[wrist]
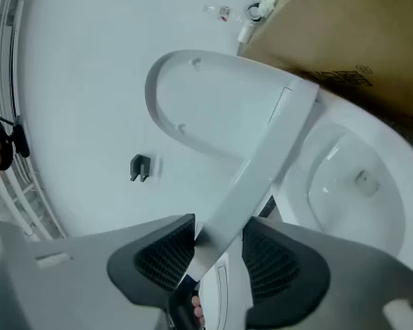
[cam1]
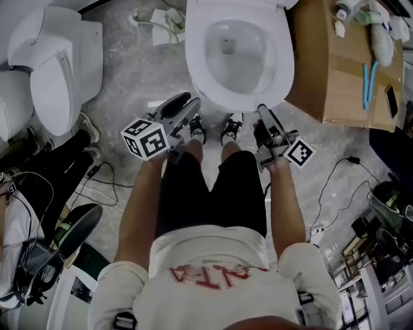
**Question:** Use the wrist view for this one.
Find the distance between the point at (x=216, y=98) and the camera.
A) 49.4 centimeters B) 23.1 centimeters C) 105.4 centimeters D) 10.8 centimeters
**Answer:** A

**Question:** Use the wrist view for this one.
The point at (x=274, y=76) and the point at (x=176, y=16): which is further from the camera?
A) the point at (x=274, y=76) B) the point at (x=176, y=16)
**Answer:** B

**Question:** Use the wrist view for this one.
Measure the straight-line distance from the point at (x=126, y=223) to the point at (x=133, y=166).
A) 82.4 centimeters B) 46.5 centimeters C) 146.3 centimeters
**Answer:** A

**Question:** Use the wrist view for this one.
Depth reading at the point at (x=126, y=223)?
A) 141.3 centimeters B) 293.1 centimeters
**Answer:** A

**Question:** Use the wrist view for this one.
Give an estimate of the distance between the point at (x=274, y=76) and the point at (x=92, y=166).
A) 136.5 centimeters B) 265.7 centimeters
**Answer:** A

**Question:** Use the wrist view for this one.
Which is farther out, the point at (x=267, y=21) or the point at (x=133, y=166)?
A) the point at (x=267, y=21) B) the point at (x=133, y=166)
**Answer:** B

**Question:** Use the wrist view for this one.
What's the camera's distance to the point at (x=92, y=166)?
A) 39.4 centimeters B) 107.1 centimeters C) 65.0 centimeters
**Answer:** B

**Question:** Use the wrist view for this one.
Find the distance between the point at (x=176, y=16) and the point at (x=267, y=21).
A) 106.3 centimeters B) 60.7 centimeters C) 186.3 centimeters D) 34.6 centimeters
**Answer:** B

